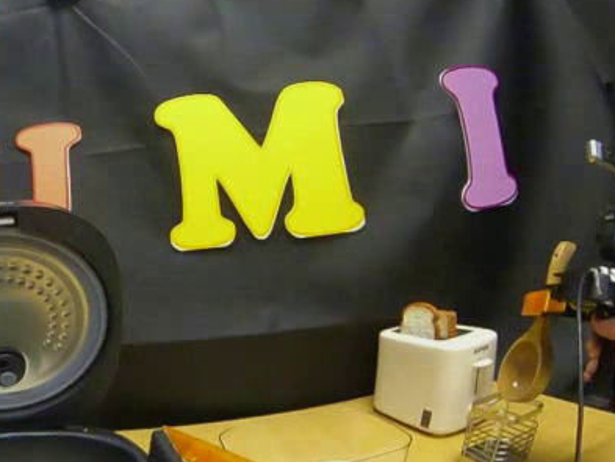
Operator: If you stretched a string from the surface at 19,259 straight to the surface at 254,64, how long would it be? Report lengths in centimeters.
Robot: 60.7
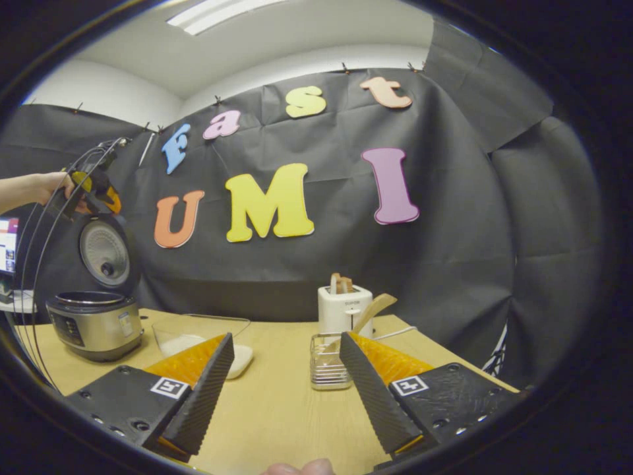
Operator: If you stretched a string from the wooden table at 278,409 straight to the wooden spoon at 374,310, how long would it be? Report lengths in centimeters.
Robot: 23.9
